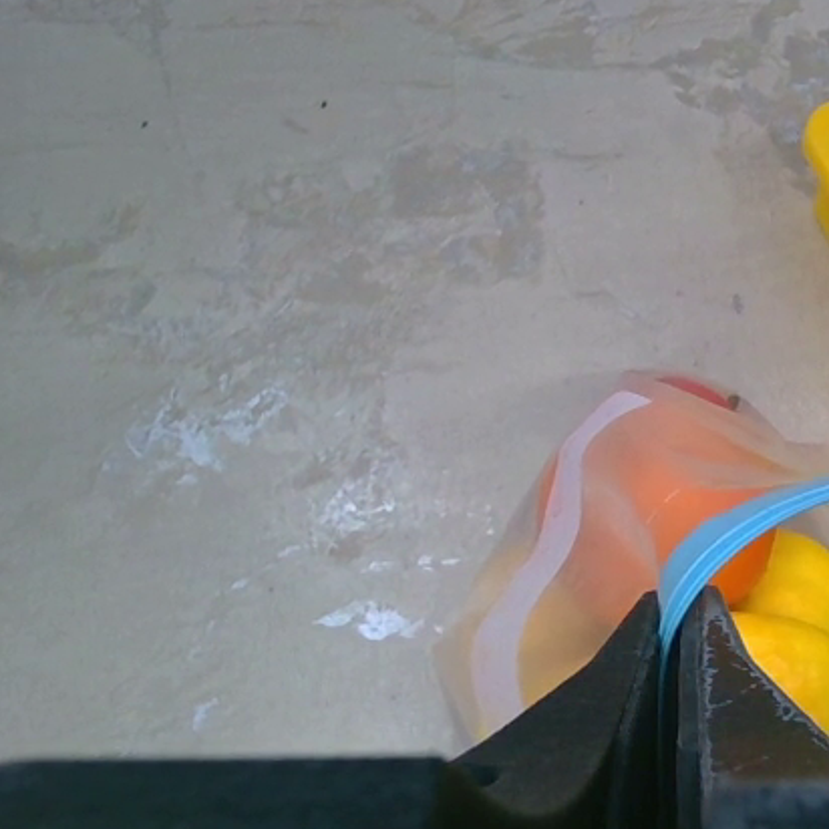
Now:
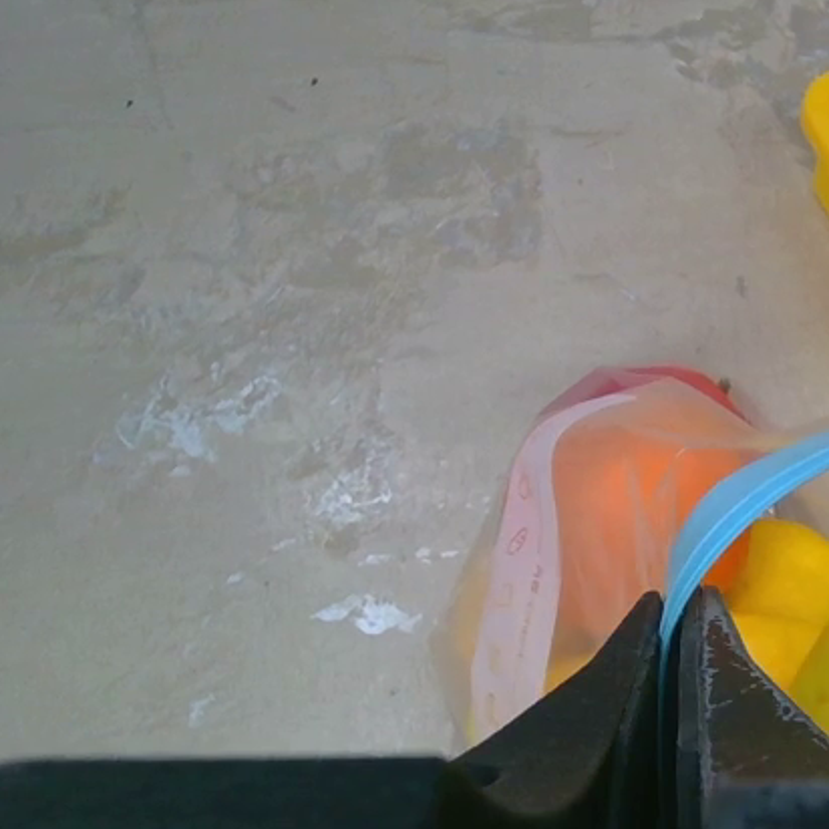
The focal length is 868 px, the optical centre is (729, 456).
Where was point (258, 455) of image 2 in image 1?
[264, 464]
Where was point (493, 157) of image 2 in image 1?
[497, 179]
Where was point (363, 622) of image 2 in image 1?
[365, 628]
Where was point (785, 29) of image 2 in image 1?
[780, 58]
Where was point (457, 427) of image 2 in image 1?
[460, 438]
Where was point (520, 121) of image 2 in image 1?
[523, 144]
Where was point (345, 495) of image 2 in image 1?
[349, 504]
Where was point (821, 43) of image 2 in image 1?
[815, 72]
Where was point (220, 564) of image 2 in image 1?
[225, 570]
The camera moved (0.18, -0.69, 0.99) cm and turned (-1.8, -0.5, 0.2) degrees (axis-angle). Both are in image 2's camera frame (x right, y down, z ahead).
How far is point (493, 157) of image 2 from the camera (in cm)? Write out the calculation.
In image 1: (497, 179)
Lens distortion: small
With the camera's turn undone = (497, 179) rotated by (1.8, 0.5, -0.2) degrees = (502, 150)
Shift in x = 502 - 493 = 9 px, too small to triangulate
Estimated depth: about 41.7 cm
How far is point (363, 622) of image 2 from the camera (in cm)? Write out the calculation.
In image 1: (365, 628)
Lens distortion: small
With the camera's turn undone = (365, 628) rotated by (1.8, 0.5, -0.2) degrees = (376, 601)
Shift in y = 601 - 622 = -21 px
Pixels from centre = 601 - 456 = 145 px
Depth = (focal length * move down - pixels from centre * move ahead) / shift = (868 * (-0.69) - 145 * 0.99) / (-21) = (-598.92 - 143.55) / (-21) = -742.47 / (-21) = 35.4 cm
